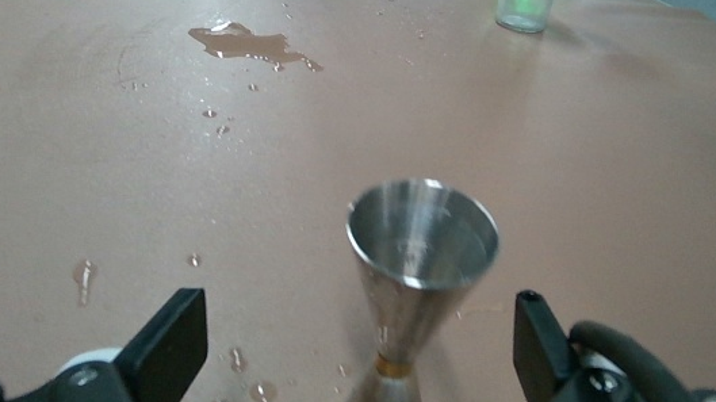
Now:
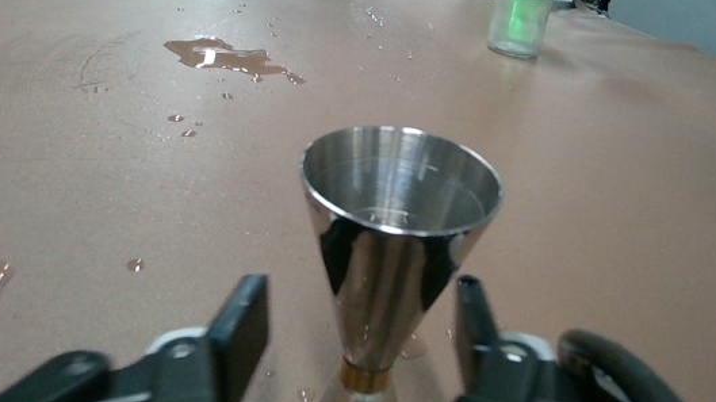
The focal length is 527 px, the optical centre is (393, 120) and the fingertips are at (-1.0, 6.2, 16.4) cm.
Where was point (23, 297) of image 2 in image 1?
[109, 290]
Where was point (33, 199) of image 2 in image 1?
[99, 200]
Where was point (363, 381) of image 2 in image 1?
[393, 369]
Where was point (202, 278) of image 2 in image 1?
[250, 270]
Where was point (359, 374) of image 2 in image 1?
[390, 365]
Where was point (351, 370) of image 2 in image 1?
[384, 362]
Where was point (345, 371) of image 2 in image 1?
[379, 362]
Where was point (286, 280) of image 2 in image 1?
[320, 270]
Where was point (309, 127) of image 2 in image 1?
[330, 119]
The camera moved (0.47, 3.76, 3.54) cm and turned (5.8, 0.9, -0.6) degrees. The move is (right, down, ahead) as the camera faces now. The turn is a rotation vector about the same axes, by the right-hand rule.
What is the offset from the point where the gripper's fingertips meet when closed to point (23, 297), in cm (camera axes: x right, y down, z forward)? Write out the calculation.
Same point in image 1: (109, 290)
Lens distortion: small
Corrected for the turn = (109, 290) rotated by (-5.8, -0.9, 0.6) degrees = (85, 350)
Parallax in x = 85 - 23 = 62 px
Pixels from centre = 85 - 393 = -308 px
Depth = (focal length * move right - pixels from centre * move ahead) / parallax = (527 * 0.47 - (-308) * 3.54) / 62 = (247.69 - (-1090.32)) / 62 = 1338.01 / 62 = 21.6 cm
Right of the camera ≈ -15.4 cm
Down from the camera ≈ 7.3 cm
From the fingertips = (right, down, depth) - fingertips = (-15.4, 7.3, 21.6) - (-1.0, 6.2, 16.4) = (-14.4, 1.1, 5.2) cm
Would closing now pinch that exact spot? no
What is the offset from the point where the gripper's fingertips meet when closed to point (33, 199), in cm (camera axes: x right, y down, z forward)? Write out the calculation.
Same point in image 1: (99, 200)
Lens distortion: small
Corrected for the turn = (99, 200) rotated by (-5.8, -0.9, 0.6) degrees = (81, 253)
Parallax in y = 253 - 199 = 54 px
Pixels from centre = 253 - 120 = 133 px
Depth = (focal length * move down - pixels from centre * move ahead) / parallax = (527 * 3.76 - 133 * 3.54) / 54 = (1981.52 - 470.82) / 54 = 1510.7 / 54 = 28.0 cm
Right of the camera ≈ -19.4 cm
Down from the camera ≈ 4.3 cm
From the fingertips = (right, down, depth) - fingertips = (-19.4, 4.3, 28.0) - (-1.0, 6.2, 16.4) = (-18.4, -1.9, 11.6) cm
Would closing now pinch that exact spot? no
